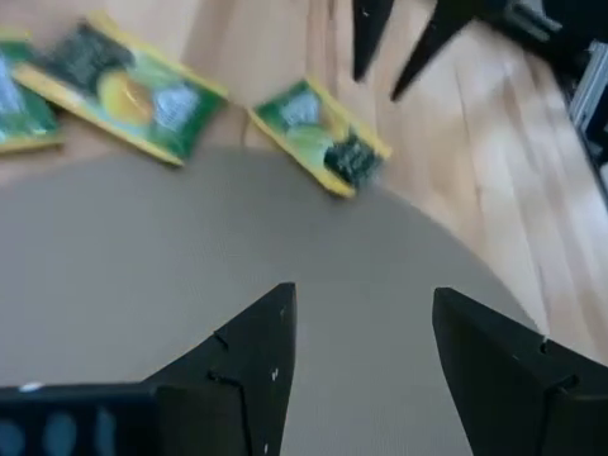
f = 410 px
How far does the surface at <272, 185> sit from the surface at <308, 407>? Answer in m. Roughly is fine. Number only.
0.11
Which object has the greater depth, the surface at <530, 295> or the surface at <272, 185>?
surface at <530, 295>
Which one is deeper in the image, the surface at <563, 138> or the surface at <66, 53>?
surface at <563, 138>
Work out how far the surface at <308, 407> is from the camera's viewpoint. Answer in m. Roughly is fine. Number only.
0.17
